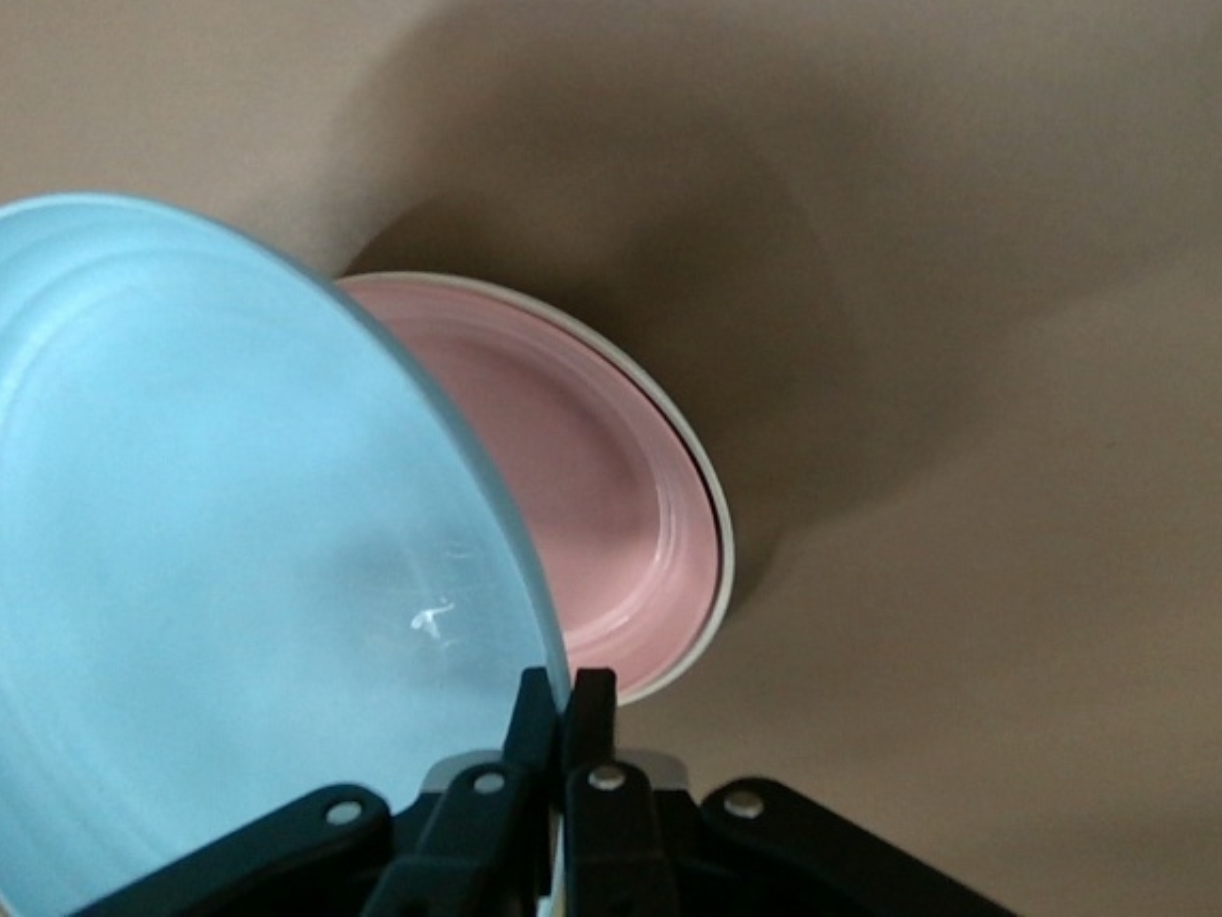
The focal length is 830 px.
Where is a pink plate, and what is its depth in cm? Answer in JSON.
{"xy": [607, 473], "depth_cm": 27.7}
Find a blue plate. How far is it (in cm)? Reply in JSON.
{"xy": [238, 569], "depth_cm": 18.5}
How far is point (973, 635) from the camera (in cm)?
29.7
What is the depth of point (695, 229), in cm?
24.7
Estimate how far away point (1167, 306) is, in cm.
22.5
